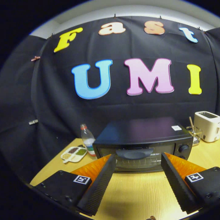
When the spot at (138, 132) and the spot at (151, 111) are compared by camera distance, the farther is the spot at (151, 111).
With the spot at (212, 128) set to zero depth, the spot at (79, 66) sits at 0.410 meters.
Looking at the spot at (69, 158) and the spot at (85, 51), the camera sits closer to the spot at (69, 158).
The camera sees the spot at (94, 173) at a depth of 0.088 meters.
